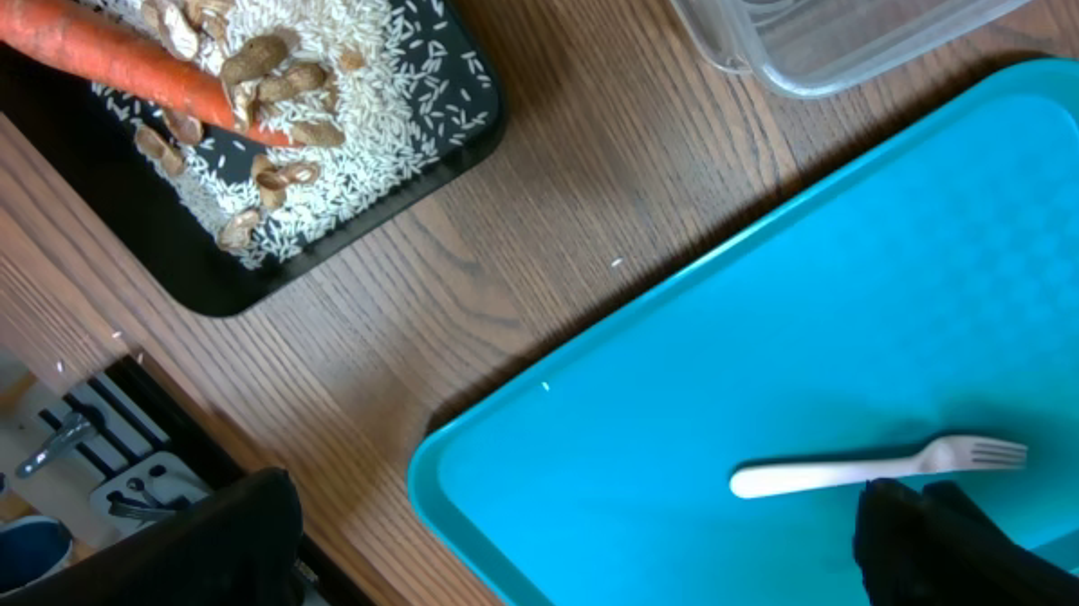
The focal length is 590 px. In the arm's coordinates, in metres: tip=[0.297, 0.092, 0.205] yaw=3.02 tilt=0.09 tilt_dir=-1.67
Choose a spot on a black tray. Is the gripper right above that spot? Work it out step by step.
Black tray: pixel (49, 103)
Where the gripper would land: (580, 210)
Error right in the image ≈ -0.250 m
Error up in the image ≈ 0.049 m
Image right, in the arm's axes = (cos(yaw), sin(yaw)) = (cos(3.02), sin(3.02)) = (-0.993, 0.121)
Image up, in the arm's axes = (-sin(yaw), cos(yaw)) = (-0.121, -0.993)
Move = error right * image right + error up * image up = -0.250 * (-0.993, 0.121) + 0.049 * (-0.121, -0.993) = (0.242, -0.079) m
Goal = tip + move = (0.297, 0.092) + (0.242, -0.079) = (0.539, 0.013) m
Length of the move = sqrt(0.242^2 + (-0.079)^2) = 0.255 m
Lined up (within 0.02 m)? 0.255 >= 0.02, so no
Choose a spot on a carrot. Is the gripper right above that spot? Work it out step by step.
Carrot: pixel (74, 40)
Where the gripper would land: (580, 210)
Error right in the image ≈ -0.216 m
Error up in the image ≈ 0.076 m
Image right, in the arm's axes = (cos(yaw), sin(yaw)) = (cos(3.02), sin(3.02)) = (-0.993, 0.121)
Image up, in the arm's axes = (-sin(yaw), cos(yaw)) = (-0.121, -0.993)
Move = error right * image right + error up * image up = -0.216 * (-0.993, 0.121) + 0.076 * (-0.121, -0.993) = (0.205, -0.102) m
Goal = tip + move = (0.297, 0.092) + (0.205, -0.102) = (0.502, -0.010) m
Length of the move = sqrt(0.205^2 + (-0.102)^2) = 0.229 m
Lined up (within 0.02 m)? 0.229 >= 0.02, so no
